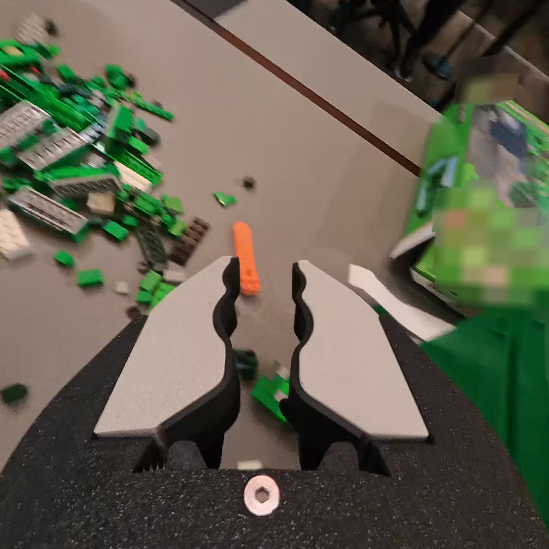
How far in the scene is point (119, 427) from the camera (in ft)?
0.20

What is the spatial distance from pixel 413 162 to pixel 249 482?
0.47 metres

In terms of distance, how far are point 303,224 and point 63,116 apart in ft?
0.78

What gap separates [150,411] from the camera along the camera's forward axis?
0.06 m

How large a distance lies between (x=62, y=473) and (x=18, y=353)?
19.1cm

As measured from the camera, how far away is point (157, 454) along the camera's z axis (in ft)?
0.20

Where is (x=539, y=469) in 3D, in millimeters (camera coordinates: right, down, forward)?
(129, 95, 148)

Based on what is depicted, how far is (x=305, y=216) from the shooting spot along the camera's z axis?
0.33 m

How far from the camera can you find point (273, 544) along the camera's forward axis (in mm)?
43

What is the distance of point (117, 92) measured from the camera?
0.30 m

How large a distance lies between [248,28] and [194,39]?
9.4cm

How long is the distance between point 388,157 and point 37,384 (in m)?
0.45

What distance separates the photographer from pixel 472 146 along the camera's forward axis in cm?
34.4

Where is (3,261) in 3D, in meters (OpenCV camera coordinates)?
(-0.194, -0.009, 0.211)

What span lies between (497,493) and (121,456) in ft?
0.23

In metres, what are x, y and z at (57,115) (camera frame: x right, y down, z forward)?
(-0.188, -0.137, 0.262)

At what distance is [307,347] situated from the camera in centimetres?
8.2

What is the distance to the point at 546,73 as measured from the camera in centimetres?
297.5
